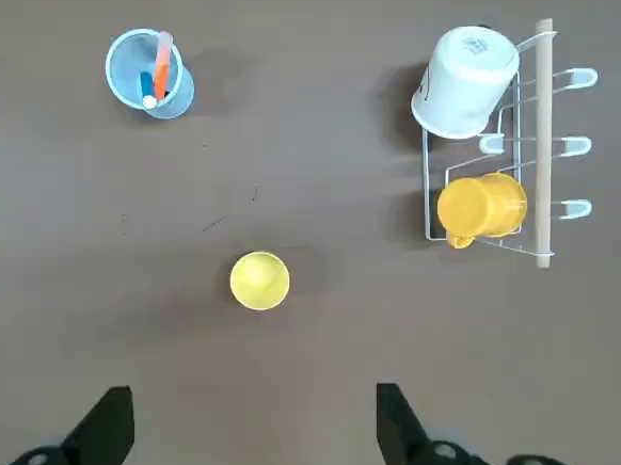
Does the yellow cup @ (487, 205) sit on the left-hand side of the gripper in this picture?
No
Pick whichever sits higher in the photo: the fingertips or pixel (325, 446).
The fingertips
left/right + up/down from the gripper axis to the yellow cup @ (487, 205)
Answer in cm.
right 22.6, then up 6.0
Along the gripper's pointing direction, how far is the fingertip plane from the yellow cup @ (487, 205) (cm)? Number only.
29.0
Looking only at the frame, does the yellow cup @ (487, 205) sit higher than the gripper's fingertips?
Yes
